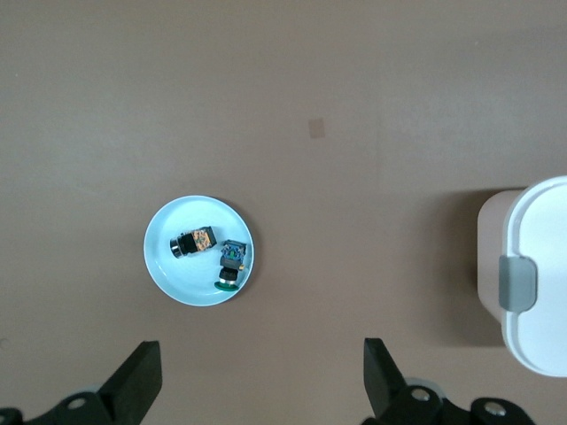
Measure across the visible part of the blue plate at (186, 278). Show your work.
Real size ≈ 18.4 cm
Opposite edges: (161, 288), (236, 213)
Size in pixels = √((236 − 161)² + (288 − 213)²) = 106 px
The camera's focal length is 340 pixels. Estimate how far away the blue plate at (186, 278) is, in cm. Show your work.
Distance = focal length × real size ÷ size in pixels = 340 × 18.4 ÷ 106 = 59.0 cm
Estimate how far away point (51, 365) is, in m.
0.632
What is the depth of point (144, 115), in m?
0.563
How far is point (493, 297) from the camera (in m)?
0.442
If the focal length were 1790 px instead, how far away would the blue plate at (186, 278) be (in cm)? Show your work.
Distance = focal length × real size ÷ size in pixels = 1790 × 18.4 ÷ 106 = 310.7 cm
